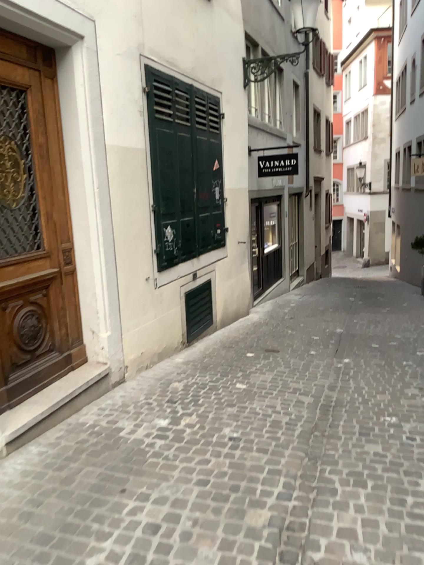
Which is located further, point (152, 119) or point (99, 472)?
point (152, 119)

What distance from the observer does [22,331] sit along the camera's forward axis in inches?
133

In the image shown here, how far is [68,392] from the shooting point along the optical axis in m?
3.53

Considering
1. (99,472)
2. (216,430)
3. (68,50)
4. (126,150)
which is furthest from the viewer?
(126,150)

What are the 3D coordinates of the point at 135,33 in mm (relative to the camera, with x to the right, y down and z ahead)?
(-702, -2226, 4230)

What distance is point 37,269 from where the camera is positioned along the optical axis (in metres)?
3.51

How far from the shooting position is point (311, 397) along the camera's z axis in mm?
3959

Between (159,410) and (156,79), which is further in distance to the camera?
(156,79)

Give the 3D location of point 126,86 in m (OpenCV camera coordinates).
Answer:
(-0.76, -1.70, 4.11)

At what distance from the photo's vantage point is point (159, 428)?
11.0ft

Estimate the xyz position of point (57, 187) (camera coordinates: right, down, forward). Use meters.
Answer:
(-1.22, -0.73, 3.69)

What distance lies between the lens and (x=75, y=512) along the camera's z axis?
7.85 ft

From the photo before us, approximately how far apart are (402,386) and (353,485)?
1.84m

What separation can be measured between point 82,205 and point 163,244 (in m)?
1.23

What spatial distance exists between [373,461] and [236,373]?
1.90 m

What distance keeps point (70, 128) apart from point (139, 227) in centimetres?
110

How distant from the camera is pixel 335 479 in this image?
266cm

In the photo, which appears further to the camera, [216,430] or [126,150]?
[126,150]

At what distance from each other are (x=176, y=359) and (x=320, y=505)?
106 inches

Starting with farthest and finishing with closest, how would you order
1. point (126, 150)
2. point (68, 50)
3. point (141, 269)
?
point (141, 269) > point (126, 150) > point (68, 50)

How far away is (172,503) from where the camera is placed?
2461 mm

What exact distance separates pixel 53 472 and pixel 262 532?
1283 millimetres

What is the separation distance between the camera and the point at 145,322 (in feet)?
15.2
